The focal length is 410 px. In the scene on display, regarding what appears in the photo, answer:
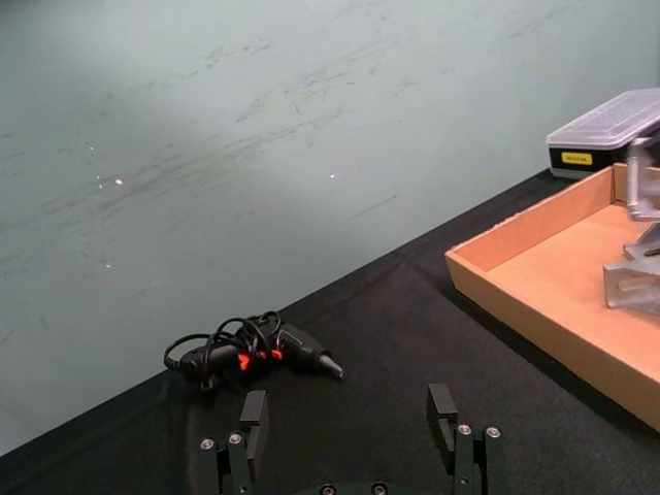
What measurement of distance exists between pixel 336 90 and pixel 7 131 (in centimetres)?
48.8

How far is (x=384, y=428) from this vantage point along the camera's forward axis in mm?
272

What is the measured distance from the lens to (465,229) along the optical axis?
466 mm

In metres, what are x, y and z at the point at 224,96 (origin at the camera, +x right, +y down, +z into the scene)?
(-0.168, -0.226, 0.632)

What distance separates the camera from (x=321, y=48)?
0.655 metres

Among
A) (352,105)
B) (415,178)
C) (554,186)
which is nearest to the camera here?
(554,186)

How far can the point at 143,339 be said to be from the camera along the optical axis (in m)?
0.708

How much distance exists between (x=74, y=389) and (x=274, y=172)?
1.678ft

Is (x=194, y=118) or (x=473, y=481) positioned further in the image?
(x=194, y=118)

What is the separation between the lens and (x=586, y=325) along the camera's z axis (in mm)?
284

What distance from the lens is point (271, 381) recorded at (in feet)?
1.169

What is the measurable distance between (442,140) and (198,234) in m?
0.479

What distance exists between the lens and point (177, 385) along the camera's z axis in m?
0.402

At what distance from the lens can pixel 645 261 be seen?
0.301 m

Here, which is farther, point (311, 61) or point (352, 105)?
point (352, 105)

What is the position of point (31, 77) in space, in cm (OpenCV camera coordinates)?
(-41.4, -22.5, 55.4)

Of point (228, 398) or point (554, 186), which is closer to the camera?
point (228, 398)

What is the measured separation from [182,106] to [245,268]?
28.6 centimetres

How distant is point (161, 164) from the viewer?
63.4 centimetres

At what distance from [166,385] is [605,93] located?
98.8cm

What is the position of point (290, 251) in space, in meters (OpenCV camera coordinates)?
(-0.075, 0.018, 0.742)

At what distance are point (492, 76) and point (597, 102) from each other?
0.279 m

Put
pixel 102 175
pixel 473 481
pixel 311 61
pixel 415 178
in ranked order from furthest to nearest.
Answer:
pixel 415 178, pixel 311 61, pixel 102 175, pixel 473 481
